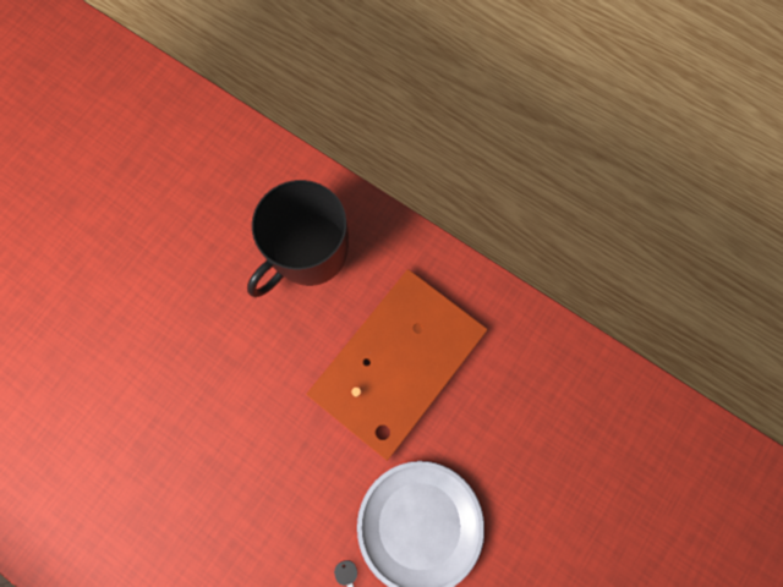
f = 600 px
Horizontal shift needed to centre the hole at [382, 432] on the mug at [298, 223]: 8.8 in
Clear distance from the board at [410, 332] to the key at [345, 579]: 4.2 in
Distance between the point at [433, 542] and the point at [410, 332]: 8.7 in
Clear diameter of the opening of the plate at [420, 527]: 4.8 in
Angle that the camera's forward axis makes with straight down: 13 degrees
